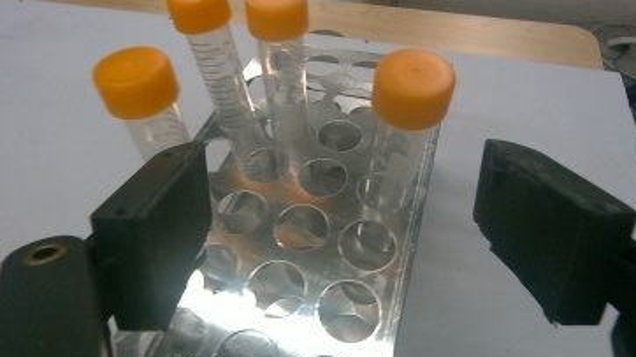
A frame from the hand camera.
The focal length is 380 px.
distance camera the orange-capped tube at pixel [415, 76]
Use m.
0.098 metres.

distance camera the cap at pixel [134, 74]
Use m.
0.102 metres.

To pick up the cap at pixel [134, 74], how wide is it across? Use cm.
1.9 centimetres.

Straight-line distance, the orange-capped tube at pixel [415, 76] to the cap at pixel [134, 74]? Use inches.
2.9 inches.

